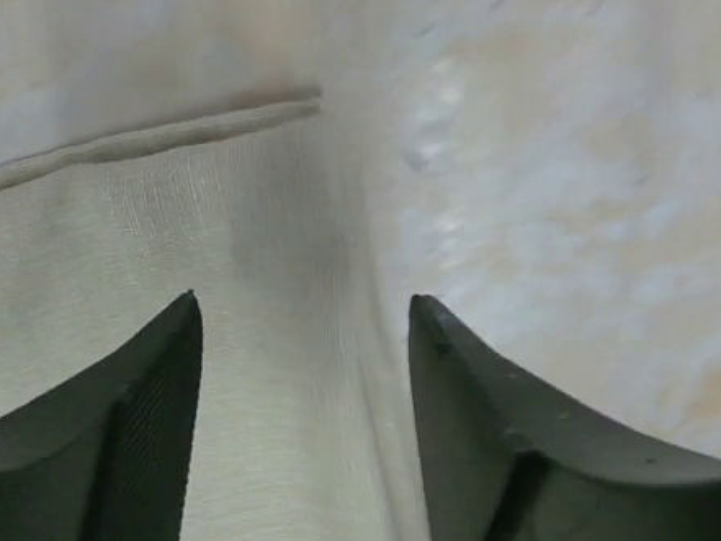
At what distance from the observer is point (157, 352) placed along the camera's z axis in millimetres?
107

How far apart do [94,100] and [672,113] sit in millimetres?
154

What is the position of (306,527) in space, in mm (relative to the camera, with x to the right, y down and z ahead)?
(-17, 77, 218)

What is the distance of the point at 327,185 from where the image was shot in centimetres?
18.4

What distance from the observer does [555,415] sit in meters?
0.09

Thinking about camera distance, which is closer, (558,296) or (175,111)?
(175,111)

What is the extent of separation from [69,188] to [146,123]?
2.5 centimetres

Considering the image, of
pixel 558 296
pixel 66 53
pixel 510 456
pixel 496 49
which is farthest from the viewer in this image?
pixel 558 296

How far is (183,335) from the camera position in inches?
4.72

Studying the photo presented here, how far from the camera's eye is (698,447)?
9.46 inches

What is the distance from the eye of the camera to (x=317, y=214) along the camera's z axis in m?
0.19

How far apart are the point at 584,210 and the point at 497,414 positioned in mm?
128

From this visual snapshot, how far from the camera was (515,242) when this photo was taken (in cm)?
20.1

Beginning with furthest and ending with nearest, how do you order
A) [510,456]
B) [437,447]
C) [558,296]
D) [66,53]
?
[558,296] → [66,53] → [437,447] → [510,456]

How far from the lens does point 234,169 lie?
6.97 inches

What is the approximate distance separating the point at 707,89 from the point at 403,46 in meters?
0.09

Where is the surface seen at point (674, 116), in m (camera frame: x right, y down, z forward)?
(0.086, -0.043, 0.199)

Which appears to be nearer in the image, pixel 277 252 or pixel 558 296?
pixel 277 252

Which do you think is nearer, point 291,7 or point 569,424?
point 569,424

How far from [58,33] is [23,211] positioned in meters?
0.04

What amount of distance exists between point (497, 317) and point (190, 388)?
10.6cm

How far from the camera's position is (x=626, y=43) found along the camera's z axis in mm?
188

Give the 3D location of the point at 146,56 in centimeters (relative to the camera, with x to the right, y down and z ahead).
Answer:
(-5.2, -5.2, 16.3)
